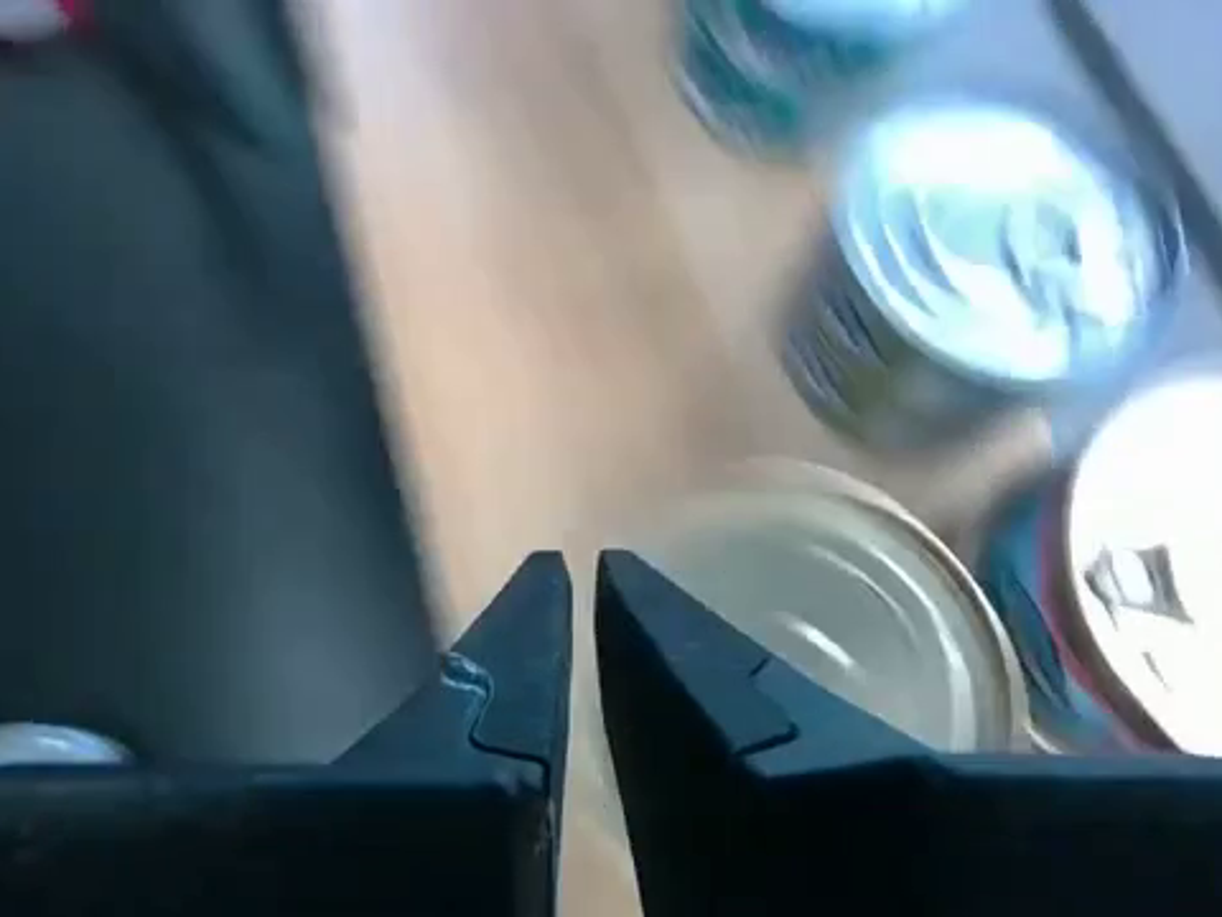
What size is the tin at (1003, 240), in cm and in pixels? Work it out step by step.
Actual span ≈ 9.0 cm
Edges: (939, 442), (1043, 117)
Span in the image = √((1043 − 939)² + (442 − 117)²) = 341 px
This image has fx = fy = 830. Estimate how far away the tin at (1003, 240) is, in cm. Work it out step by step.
Distance from the camera = focal length × actual span / span in the image = 830 × 9.0 / 341 = 21.9 cm
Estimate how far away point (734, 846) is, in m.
0.059
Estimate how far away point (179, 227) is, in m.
0.458
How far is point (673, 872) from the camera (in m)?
0.074
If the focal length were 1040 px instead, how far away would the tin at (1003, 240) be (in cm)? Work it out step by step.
Distance from the camera = focal length × actual span / span in the image = 1040 × 9.0 / 341 = 27.4 cm
